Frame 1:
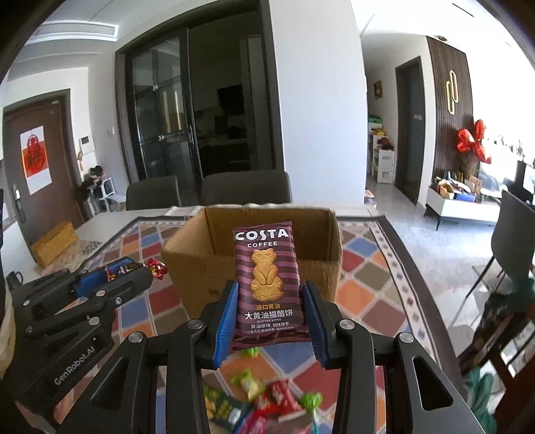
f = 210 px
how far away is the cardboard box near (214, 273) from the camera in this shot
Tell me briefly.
Depth: 0.240 metres.
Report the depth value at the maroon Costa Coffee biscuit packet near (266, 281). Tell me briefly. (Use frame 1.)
Roughly 0.122 metres.
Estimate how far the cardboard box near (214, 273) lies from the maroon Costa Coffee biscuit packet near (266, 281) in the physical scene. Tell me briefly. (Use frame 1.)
0.137 metres or so.
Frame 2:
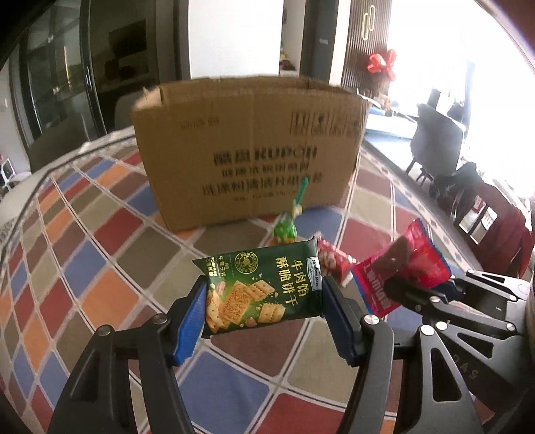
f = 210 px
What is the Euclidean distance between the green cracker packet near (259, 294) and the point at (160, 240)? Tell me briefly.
Just about 0.170 metres.
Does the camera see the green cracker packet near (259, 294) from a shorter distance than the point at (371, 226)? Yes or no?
yes
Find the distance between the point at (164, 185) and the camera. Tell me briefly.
0.178 metres.
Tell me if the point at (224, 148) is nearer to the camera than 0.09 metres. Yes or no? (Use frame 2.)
no
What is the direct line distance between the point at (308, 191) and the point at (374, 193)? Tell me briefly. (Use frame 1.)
Looks like 1.868 metres.
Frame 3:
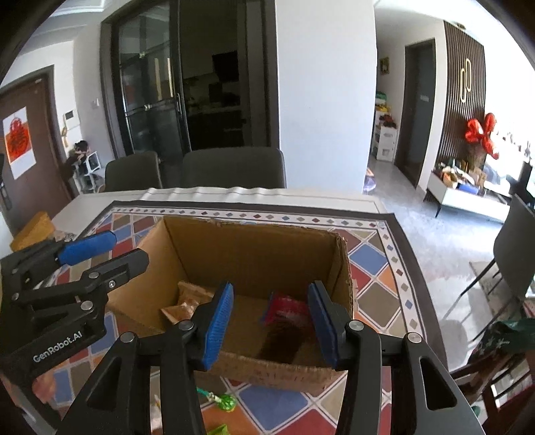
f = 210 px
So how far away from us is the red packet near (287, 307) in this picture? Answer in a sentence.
That's 0.256 metres.
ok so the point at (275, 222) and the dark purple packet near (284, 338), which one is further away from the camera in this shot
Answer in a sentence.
That would be the point at (275, 222).
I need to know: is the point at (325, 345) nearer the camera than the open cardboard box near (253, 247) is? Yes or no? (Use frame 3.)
yes
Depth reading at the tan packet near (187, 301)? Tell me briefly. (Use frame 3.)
Roughly 0.266 metres.
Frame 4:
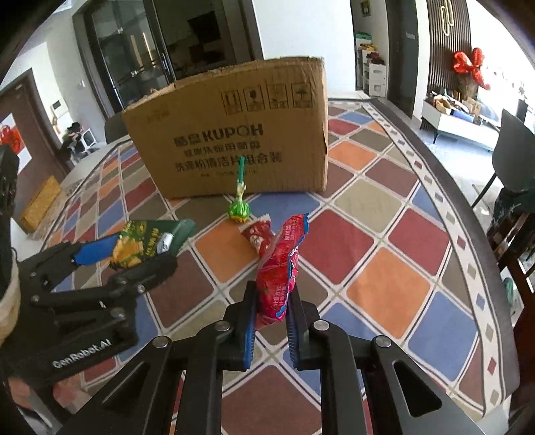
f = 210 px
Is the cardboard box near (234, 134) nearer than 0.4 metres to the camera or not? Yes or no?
yes
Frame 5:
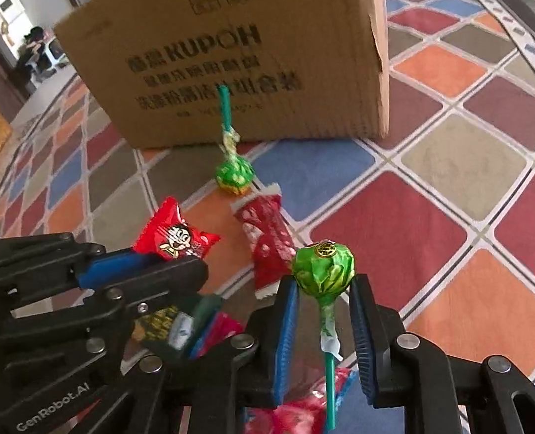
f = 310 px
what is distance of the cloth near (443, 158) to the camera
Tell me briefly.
0.168 metres from the camera.
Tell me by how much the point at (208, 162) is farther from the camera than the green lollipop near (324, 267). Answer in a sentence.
Depth difference is 0.130 metres.
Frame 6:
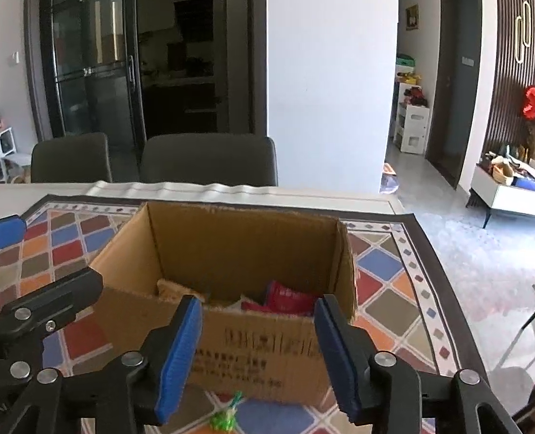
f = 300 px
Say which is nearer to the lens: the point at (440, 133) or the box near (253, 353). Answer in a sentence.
The box near (253, 353) is nearer the lens.
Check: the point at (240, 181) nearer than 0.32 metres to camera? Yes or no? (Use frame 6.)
no
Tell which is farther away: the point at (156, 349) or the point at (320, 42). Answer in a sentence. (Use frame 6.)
The point at (320, 42) lies farther out.
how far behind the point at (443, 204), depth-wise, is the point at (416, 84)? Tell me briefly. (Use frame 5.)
Looks like 0.055 metres.
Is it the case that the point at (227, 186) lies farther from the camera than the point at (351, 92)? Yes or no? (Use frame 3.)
no
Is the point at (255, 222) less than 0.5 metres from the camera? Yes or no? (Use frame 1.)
yes
